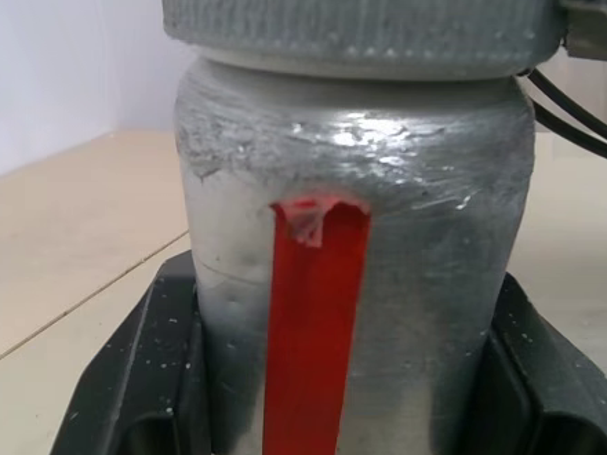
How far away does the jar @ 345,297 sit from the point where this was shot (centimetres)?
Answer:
5.8 centimetres from the camera.
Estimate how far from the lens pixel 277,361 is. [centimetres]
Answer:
6.1 centimetres, roughly.
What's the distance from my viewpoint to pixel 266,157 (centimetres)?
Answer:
Estimated at 5.6 centimetres.
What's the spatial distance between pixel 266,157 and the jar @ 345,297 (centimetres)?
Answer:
They're about 1.7 centimetres apart.
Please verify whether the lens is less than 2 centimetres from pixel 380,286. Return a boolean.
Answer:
False
